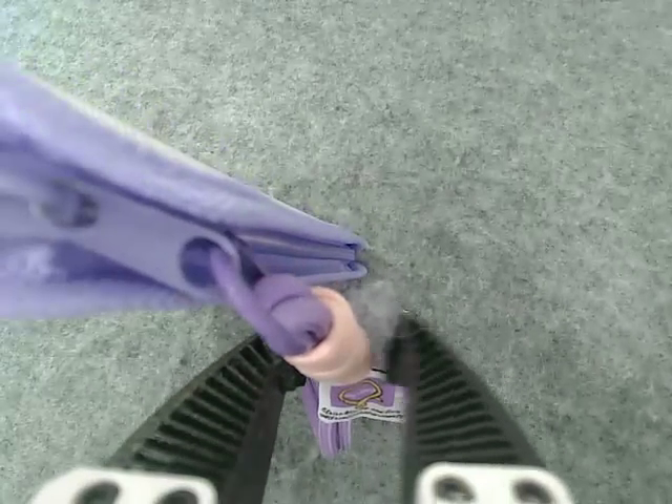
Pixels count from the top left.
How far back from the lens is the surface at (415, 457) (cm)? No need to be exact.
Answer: 9 cm
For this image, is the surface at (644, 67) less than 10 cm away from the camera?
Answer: no
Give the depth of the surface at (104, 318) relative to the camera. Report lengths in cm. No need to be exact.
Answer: 25 cm
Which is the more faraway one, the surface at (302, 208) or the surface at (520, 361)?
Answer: the surface at (302, 208)
